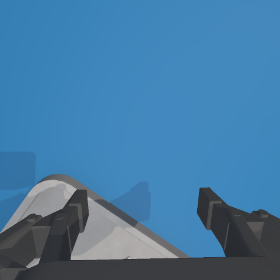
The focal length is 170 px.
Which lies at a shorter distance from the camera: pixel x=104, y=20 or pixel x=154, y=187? pixel x=104, y=20
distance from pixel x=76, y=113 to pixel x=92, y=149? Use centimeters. about 3.9 cm
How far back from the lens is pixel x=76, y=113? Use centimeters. about 16.5 cm
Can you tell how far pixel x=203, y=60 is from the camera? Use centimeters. about 16.0 cm
